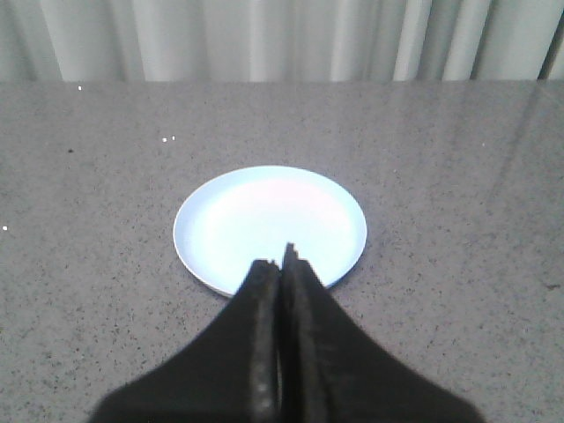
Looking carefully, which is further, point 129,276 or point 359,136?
point 359,136

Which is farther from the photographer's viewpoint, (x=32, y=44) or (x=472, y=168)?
(x=32, y=44)

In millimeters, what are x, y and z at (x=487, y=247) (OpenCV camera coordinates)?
(197, 53, 417)

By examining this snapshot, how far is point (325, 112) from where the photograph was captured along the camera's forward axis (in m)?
0.63

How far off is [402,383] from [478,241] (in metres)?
0.40

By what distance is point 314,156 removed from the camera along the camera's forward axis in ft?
1.78

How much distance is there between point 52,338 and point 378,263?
0.28 m

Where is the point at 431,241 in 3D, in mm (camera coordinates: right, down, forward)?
(145, 49, 425)

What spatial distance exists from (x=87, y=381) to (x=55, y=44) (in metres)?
0.54

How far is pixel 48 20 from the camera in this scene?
2.106ft

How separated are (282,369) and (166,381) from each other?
0.04m

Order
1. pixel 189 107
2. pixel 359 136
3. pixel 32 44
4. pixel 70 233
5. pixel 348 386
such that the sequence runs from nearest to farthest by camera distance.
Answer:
pixel 348 386
pixel 70 233
pixel 359 136
pixel 189 107
pixel 32 44

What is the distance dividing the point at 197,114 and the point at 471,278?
0.42m

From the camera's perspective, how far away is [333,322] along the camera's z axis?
0.280 feet

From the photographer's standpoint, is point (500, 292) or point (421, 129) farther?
point (421, 129)

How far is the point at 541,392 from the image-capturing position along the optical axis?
1.011 feet

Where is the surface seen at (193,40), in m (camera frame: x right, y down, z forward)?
(-0.140, -0.237, 0.682)

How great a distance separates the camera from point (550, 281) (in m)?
0.38

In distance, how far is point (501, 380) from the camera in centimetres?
31.5

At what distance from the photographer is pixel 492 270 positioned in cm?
39.4

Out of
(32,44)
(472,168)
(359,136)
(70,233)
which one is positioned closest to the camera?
(70,233)

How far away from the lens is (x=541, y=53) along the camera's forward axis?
70.4cm

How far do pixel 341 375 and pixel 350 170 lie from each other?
0.46 metres
